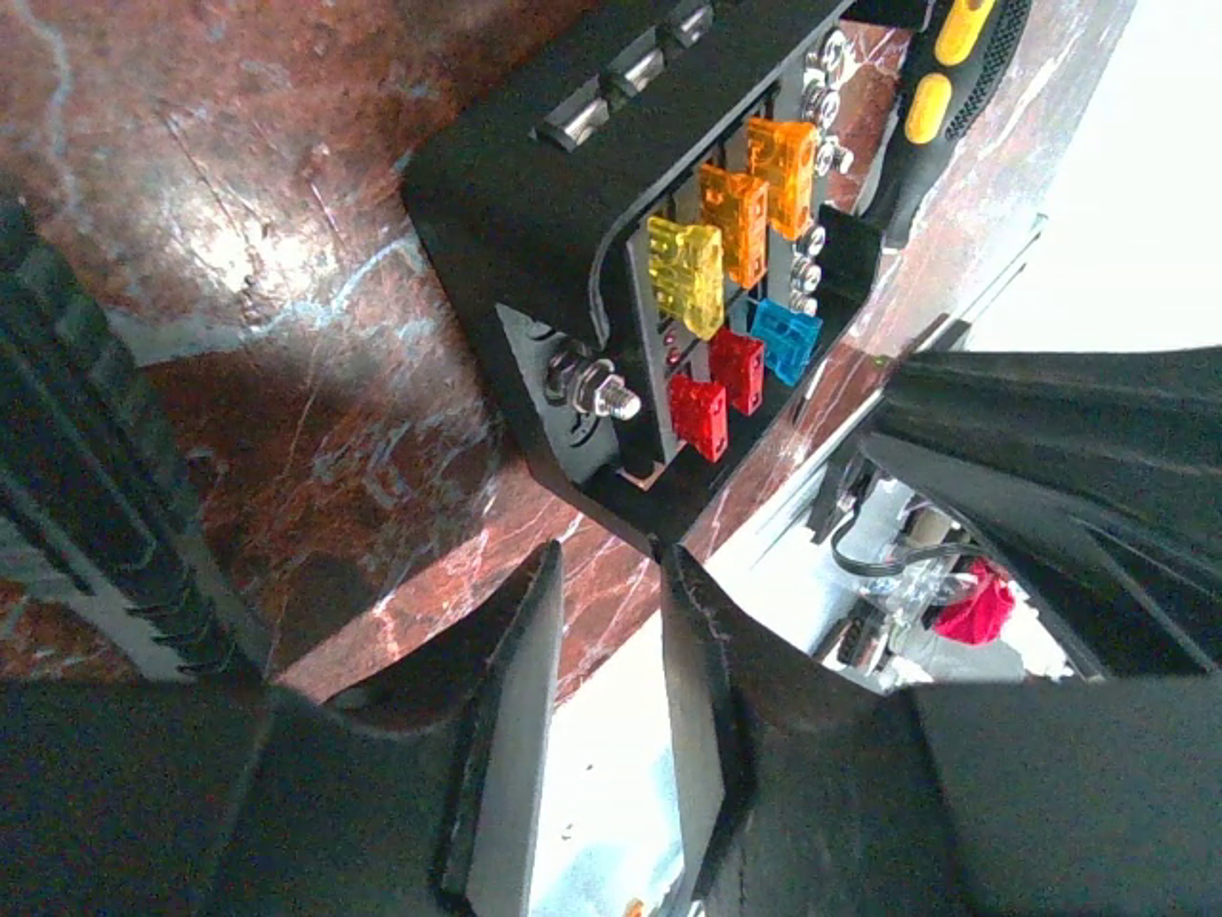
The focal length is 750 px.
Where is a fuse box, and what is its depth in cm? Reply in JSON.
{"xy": [613, 211], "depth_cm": 8.3}
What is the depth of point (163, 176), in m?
0.074
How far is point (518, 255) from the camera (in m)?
0.088
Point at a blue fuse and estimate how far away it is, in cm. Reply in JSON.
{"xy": [787, 333], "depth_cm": 14.6}
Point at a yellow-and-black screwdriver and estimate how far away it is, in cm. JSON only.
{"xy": [957, 62], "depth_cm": 20.1}
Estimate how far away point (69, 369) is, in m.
0.061
